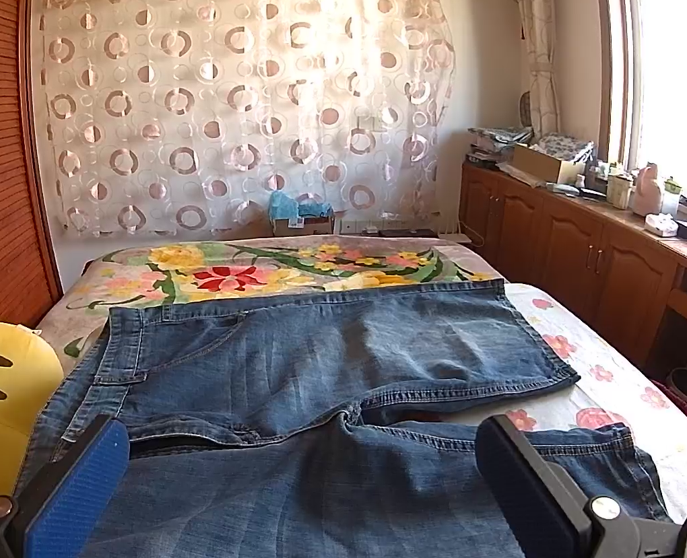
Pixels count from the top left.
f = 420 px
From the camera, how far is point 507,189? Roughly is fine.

~2.0 metres.

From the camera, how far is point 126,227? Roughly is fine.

~2.0 metres.

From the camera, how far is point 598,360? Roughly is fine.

~0.5 metres.

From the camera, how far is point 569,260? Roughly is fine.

~1.7 metres.

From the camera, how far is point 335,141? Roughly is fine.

~2.2 metres.

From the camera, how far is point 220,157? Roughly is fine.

~2.0 metres.

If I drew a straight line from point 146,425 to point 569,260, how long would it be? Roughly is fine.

~1.8 metres.

